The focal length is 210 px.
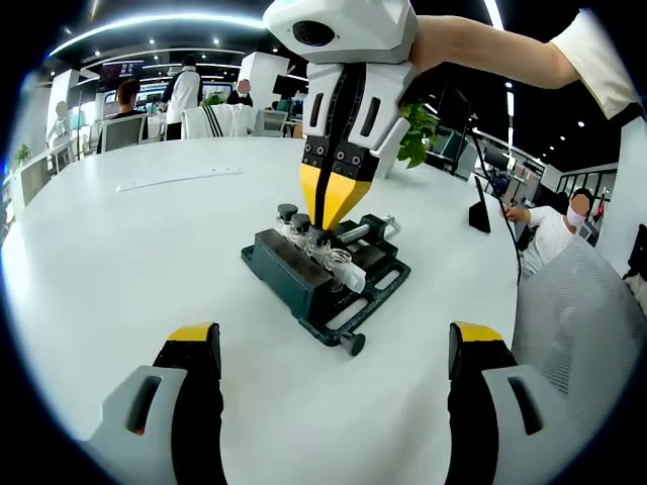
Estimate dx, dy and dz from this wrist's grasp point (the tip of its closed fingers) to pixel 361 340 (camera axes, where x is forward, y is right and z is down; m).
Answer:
(0.028, 0.019, 0.018)

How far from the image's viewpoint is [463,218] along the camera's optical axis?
0.54 m

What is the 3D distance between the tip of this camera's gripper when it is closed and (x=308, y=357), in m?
0.04

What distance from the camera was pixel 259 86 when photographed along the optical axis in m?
3.52

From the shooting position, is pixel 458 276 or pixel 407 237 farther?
pixel 407 237

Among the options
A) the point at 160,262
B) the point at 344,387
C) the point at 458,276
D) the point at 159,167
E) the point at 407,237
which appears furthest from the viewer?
the point at 159,167

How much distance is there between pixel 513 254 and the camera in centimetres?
41.3

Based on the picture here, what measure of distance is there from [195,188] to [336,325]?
0.35 meters

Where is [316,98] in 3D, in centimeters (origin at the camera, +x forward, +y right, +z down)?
(13.4, -1.1, -10.2)

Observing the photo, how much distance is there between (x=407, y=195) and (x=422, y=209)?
0.308 feet

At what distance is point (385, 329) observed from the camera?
17.0 centimetres

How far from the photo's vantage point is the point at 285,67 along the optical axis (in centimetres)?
363.8

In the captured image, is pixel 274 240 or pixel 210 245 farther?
pixel 210 245

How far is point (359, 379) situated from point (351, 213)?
0.28m

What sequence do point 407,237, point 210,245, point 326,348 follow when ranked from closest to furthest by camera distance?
1. point 326,348
2. point 210,245
3. point 407,237

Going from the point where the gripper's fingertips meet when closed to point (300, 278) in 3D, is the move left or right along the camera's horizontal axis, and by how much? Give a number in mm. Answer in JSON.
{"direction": "left", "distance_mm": 25}

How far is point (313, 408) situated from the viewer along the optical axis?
101mm

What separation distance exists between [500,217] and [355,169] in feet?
3.35

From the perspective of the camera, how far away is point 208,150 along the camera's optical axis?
59.0 centimetres

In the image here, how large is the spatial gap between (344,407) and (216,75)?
6480 millimetres

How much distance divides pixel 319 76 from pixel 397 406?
0.791 ft

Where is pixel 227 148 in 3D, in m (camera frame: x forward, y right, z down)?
(0.646, -0.363, -0.310)

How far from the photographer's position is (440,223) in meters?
0.44

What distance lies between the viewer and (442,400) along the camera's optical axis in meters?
0.11

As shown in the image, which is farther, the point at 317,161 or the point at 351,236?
the point at 351,236

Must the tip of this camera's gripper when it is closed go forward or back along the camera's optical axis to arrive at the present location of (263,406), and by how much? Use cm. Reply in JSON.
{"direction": "back", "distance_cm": 2.1}

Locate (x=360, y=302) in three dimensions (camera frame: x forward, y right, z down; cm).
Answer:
(19.4, 2.8, 6.3)
